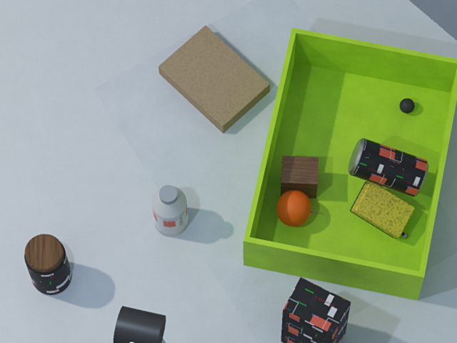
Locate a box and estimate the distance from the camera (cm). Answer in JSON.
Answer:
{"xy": [214, 78], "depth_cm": 302.9}

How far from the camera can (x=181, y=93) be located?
305.2 centimetres

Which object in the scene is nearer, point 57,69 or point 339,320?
point 339,320

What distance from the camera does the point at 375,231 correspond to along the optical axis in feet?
9.672

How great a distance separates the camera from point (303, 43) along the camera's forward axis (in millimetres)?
2993

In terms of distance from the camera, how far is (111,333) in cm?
288.7

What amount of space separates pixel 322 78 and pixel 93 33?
42.1 cm

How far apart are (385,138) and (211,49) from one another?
345mm

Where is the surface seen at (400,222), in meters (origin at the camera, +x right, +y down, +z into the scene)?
(0.290, 0.086, 2.912)

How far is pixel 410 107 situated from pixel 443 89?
7.6cm

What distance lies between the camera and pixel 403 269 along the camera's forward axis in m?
2.798

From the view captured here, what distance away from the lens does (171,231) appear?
292.4 centimetres

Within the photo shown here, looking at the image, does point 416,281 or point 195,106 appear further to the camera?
point 195,106

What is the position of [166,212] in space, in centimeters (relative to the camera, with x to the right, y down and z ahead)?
(-10.4, 6.8, 286.2)

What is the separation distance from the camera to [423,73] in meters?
3.000

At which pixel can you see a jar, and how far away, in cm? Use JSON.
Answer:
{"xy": [48, 264], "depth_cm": 279.9}

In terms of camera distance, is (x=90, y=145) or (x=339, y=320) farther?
(x=90, y=145)

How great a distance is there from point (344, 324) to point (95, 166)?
0.537 metres

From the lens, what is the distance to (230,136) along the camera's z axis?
118.98 inches
